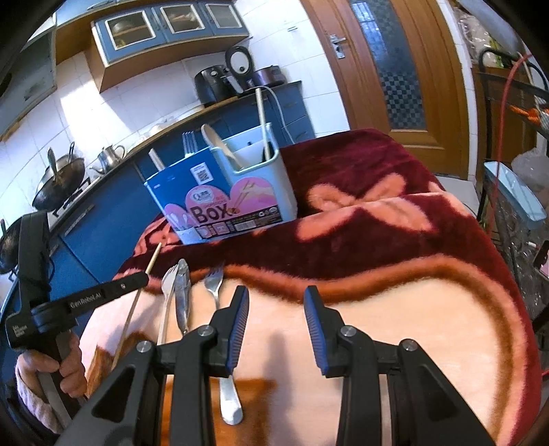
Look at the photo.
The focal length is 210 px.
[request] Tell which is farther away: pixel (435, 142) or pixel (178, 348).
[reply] Pixel (435, 142).
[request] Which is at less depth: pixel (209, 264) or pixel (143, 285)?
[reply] Pixel (143, 285).
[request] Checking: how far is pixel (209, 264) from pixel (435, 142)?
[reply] 147.3 centimeters.
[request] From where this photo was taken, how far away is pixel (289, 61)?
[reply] 111.1 centimeters.
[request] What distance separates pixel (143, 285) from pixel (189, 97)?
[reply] 145.8 centimeters.
